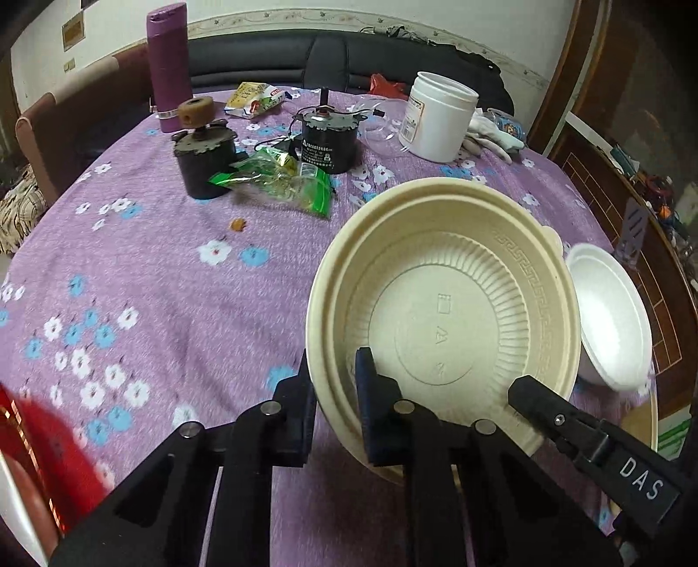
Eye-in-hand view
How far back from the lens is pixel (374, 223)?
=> approx. 11.8 centimeters
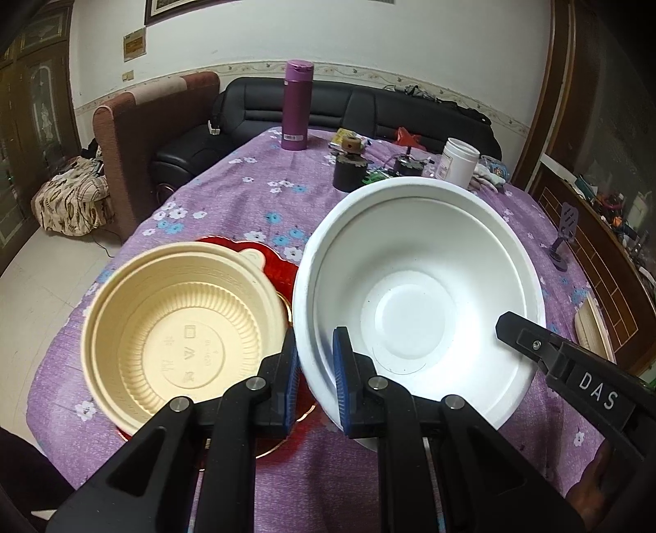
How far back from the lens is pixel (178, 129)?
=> approx. 117.9 centimeters
